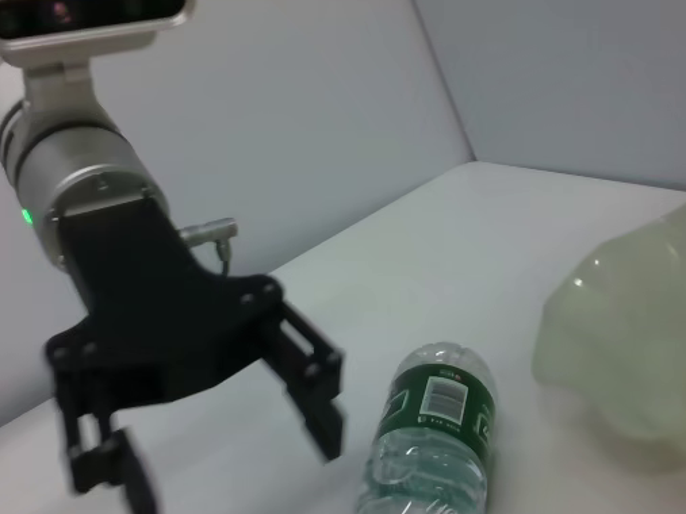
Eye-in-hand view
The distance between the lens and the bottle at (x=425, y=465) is 37.8 centimeters.
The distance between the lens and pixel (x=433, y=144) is 90.2 centimeters.
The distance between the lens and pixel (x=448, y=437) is 39.1 centimeters.
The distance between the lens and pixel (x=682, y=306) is 47.1 centimeters.
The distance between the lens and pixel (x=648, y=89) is 62.4 centimeters.
